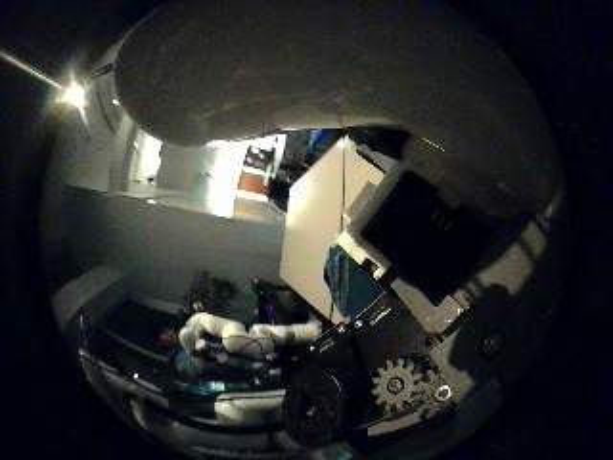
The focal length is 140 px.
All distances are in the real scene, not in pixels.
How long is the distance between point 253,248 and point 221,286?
0.885m

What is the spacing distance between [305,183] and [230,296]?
232.7 cm

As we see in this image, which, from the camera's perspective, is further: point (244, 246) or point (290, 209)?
point (244, 246)

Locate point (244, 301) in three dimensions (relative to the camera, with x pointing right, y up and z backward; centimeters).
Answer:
(-109.3, -136.2, -231.5)

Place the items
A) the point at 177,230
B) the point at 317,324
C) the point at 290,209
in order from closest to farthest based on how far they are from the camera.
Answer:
the point at 317,324
the point at 290,209
the point at 177,230

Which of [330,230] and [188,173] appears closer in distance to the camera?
[330,230]

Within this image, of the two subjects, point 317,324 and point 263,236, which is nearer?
point 317,324

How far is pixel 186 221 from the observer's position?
1837 mm

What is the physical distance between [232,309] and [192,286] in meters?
0.833

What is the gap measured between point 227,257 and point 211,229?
1.698 feet

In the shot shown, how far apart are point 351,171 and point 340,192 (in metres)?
0.105

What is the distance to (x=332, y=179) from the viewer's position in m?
0.709

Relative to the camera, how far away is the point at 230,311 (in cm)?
224.6

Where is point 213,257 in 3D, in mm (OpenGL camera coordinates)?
(-1462, -503, -2059)

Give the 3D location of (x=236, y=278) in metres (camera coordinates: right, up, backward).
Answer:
(-1.150, -0.885, -2.225)

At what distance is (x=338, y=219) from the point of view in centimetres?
60.2

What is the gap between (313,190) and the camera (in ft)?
3.021

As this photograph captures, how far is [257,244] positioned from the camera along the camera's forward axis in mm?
2268

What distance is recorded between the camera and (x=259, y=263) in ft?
7.605

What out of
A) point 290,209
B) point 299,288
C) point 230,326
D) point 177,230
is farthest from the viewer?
point 177,230

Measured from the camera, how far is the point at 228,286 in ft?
7.157

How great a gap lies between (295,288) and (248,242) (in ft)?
5.204

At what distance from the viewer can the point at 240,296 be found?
2279 millimetres
